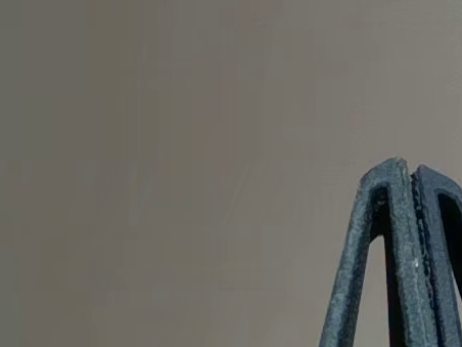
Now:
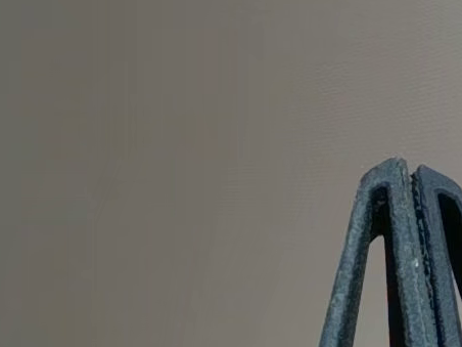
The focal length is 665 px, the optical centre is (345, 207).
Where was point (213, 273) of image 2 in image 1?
[212, 271]
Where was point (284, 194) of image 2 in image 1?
[285, 193]
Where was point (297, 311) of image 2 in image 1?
[298, 309]
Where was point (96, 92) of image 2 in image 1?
[95, 89]
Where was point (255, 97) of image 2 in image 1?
[255, 95]
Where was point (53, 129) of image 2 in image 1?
[52, 126]
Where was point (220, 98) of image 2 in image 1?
[220, 96]
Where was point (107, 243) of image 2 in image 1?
[107, 241]
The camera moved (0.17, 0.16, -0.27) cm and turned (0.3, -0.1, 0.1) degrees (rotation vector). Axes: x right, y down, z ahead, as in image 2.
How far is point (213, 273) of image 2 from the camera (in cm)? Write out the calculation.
Match in image 1: (212, 271)
Lens distortion: small
With the camera's turn undone = (212, 271) rotated by (-0.3, 0.1, -0.1) degrees = (213, 275)
Disparity in y = 275 - 273 = 2 px, too small to triangulate
Depth by eye: about 59.3 cm
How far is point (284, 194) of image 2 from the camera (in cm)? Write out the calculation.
Match in image 1: (285, 193)
Lens distortion: small
With the camera's turn undone = (285, 193) rotated by (-0.3, 0.1, -0.1) degrees = (286, 197)
Disparity in y = 197 - 194 = 3 px, too small to triangulate
Depth by eye: about 53.7 cm
